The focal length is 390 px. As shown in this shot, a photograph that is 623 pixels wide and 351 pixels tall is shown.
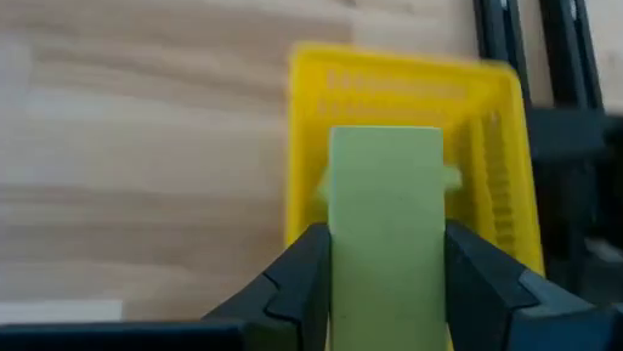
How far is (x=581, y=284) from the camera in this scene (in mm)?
200

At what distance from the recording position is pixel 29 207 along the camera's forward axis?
19.9 cm

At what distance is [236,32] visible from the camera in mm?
235

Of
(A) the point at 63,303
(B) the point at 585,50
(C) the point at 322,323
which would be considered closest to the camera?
(C) the point at 322,323

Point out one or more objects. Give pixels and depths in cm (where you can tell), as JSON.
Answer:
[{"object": "yellow bin", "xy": [307, 111]}, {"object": "green block", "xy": [386, 244], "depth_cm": 9.5}]

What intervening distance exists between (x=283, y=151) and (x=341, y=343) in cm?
14.4

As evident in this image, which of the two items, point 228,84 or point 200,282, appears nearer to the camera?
point 200,282

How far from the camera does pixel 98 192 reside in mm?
205

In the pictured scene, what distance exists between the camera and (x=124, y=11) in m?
0.23

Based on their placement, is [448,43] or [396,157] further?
[448,43]

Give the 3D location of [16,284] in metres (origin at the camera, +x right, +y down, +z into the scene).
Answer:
(-0.134, 0.050, 0.190)

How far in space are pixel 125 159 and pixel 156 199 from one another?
2.6cm

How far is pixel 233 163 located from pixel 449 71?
4.77 inches

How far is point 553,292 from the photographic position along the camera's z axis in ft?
0.21

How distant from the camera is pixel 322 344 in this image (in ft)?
0.27

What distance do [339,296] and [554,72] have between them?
25.2 cm

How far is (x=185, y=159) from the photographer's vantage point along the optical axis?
21.4 cm

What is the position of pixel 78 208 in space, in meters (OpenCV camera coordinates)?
(-0.113, 0.016, 0.201)
